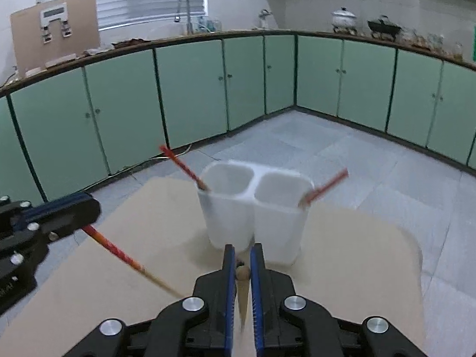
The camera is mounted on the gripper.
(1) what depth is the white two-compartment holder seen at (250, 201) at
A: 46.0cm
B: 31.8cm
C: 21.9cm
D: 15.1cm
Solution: B
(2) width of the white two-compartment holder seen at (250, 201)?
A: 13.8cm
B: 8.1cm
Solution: A
